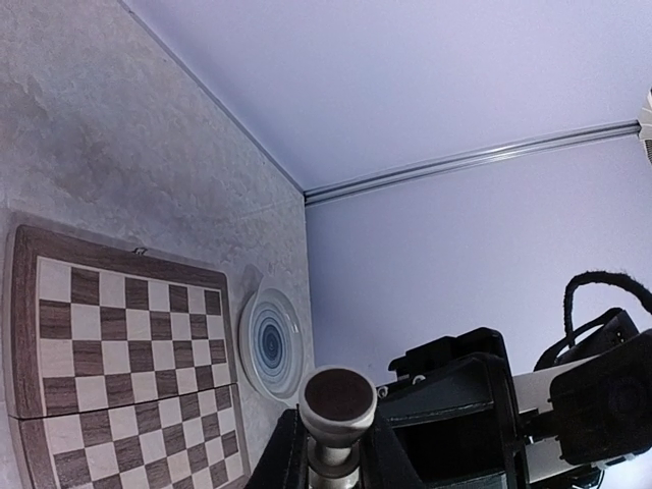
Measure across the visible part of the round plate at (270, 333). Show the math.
Real size ≈ 17.9 cm
Opposite edges: (271, 288), (271, 397)
Apparent size = 397 - 288 = 109 px
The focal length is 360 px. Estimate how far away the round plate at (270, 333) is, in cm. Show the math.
Depth = focal length * real size / apparent size = 360 * 17.9 / 109 = 59.1 cm
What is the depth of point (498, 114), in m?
0.692
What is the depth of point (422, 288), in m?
0.787
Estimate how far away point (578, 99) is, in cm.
62.7
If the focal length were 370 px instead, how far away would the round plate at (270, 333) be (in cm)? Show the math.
Depth = focal length * real size / apparent size = 370 * 17.9 / 109 = 60.8 cm
